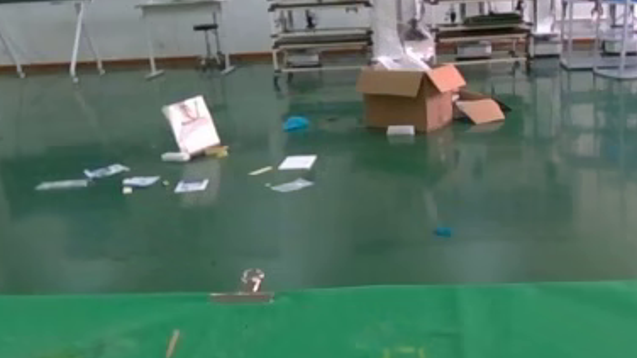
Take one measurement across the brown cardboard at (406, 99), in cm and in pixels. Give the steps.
Physical size ~ 58.2 cm
Endpoints: (365, 101), (451, 97)
Size in pixels = sqrt((451 - 365)**2 + (101 - 97)**2) = 86 px
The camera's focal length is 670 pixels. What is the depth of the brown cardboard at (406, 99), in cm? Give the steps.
Distance = focal length * physical size / size in pixels = 670 * 58.2 / 86 = 453.4 cm
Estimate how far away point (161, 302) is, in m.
0.761
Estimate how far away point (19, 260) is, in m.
2.819
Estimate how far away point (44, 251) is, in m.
2.899
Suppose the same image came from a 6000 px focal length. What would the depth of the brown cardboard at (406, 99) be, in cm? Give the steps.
Distance = focal length * physical size / size in pixels = 6000 * 58.2 / 86 = 4060.5 cm
